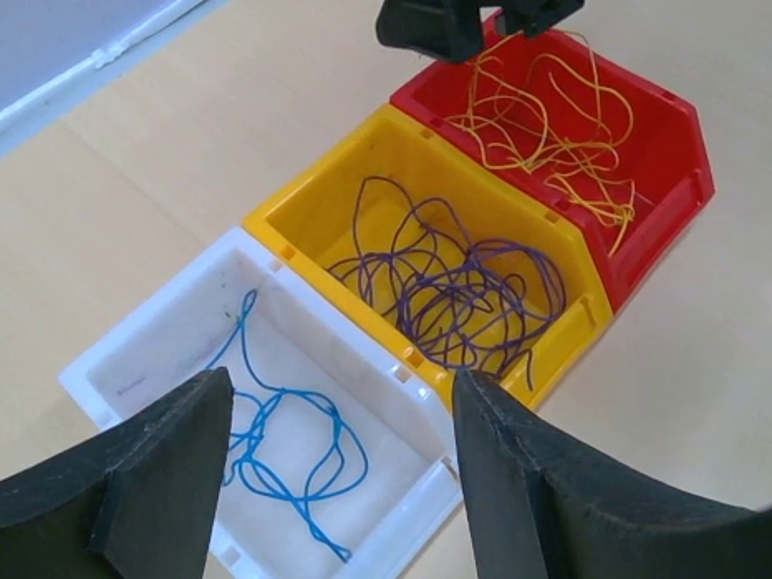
the yellow bin near column 303, row 224 horizontal side vs hand = Left.
tool tip to the white bin near column 303, row 345 = 22.8 cm.
